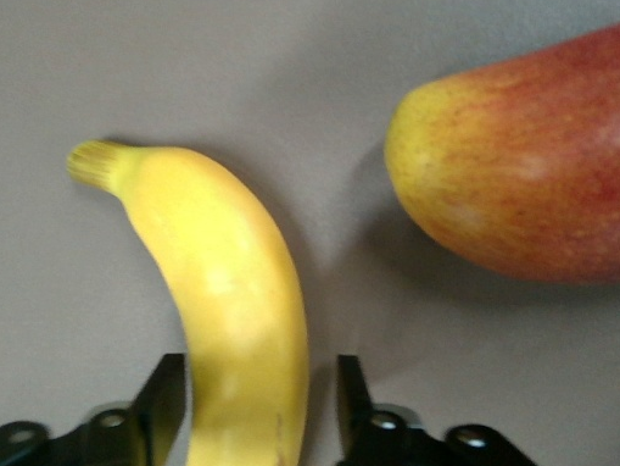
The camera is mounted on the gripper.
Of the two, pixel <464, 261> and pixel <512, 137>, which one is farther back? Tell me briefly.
In this photo, of pixel <464, 261> and pixel <512, 137>, the more distant one is pixel <464, 261>.
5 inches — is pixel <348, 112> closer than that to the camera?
No
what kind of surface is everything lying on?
it's all on a plain, smooth grey surface.
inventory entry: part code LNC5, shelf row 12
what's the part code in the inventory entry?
the part code is LNC5.
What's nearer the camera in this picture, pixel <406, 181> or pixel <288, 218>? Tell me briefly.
The nearer to the camera, of pixel <406, 181> and pixel <288, 218>, is pixel <406, 181>.
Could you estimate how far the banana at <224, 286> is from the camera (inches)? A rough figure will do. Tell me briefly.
The z-distance from the camera to the banana at <224, 286> is 5 inches.
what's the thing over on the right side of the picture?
it's a rounded red and yellow fruit that looks like a mango.
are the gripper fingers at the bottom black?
yes, both of the gripper fingers are black.
